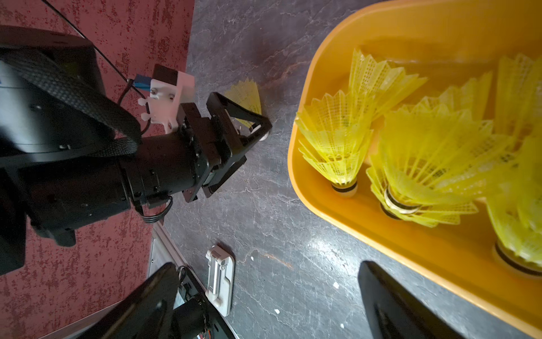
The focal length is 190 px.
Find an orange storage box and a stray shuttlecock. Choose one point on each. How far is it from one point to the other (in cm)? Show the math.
Orange storage box: at (448, 40), depth: about 14.2 cm
Stray shuttlecock: at (343, 156), depth: about 15.6 cm
Difference across the image: about 10.9 cm
Depth difference = 15.6 - 14.2 = 1.4 cm
Straight-line distance = sqrt(difference across the image^2 + depth difference^2) = sqrt(10.9^2 + 1.4^2) = 11.0 cm
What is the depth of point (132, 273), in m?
0.61
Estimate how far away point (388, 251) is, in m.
0.14
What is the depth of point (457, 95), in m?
0.12
